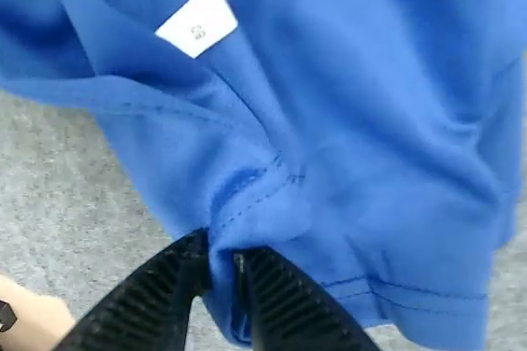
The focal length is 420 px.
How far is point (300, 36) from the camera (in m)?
0.127
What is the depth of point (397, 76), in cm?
12.9
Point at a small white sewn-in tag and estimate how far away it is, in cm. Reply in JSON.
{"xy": [197, 21], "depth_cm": 12.8}
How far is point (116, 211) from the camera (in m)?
0.184
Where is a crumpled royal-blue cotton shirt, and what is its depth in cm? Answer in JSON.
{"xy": [355, 134], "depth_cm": 14.1}
